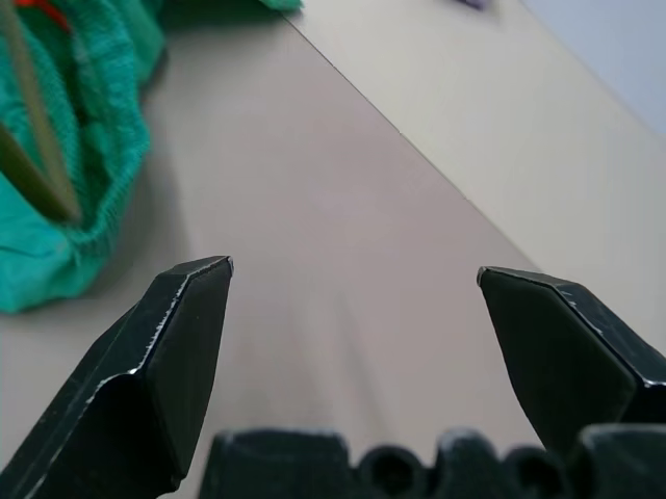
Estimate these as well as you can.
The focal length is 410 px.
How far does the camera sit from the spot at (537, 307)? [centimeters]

7.7 centimeters

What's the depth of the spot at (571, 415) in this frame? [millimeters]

68 millimeters

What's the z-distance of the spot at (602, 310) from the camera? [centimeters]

6.8 centimeters

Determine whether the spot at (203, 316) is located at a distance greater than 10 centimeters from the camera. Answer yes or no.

no

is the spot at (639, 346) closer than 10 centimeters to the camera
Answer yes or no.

yes

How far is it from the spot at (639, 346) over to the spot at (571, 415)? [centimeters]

1.6 centimeters

